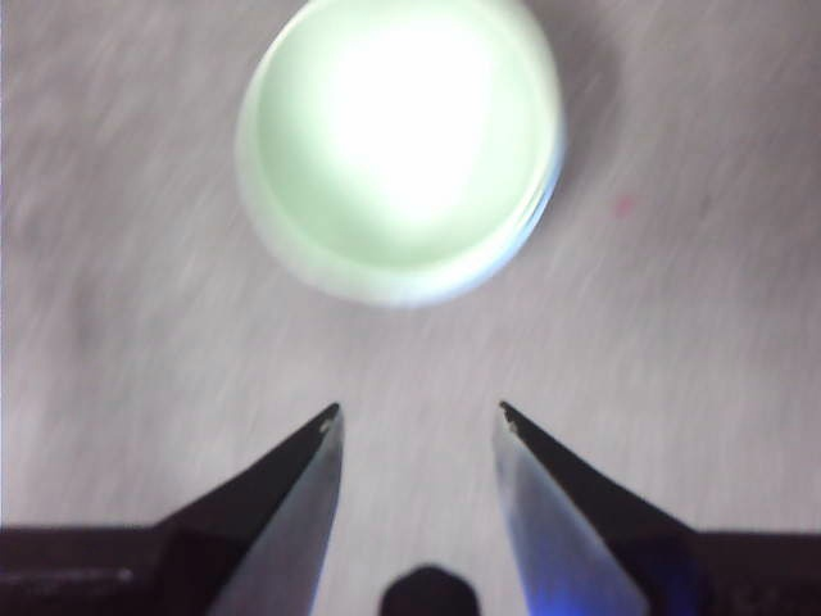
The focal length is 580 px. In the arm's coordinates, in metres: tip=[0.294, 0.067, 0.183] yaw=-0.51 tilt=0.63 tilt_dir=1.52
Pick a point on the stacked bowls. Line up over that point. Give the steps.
Stacked bowls: at (400, 144)
Spot straight below the gripper: (521, 416)
Gap right in the picture: about -0.055 m
Gap up in the picture: about 0.142 m
Picture right, in the arm's axes = (cos(yaw), sin(yaw)) = (cos(-0.51), sin(-0.51)) = (0.873, -0.488)
Picture up, in the arm's axes = (-sin(yaw), cos(yaw)) = (0.488, 0.873)
Move = gap right * picture right + gap up * picture up = -0.055 * (0.873, -0.488) + 0.142 * (0.488, 0.873) = (0.021, 0.151) m
Target = tip + move = (0.294, 0.067) + (0.021, 0.151) = (0.315, 0.218) m
Length of the move = sqrt(0.021^2 + 0.151^2) = 0.152 m
Already lined up (within 0.02 m)? 0.152 >= 0.02, so no
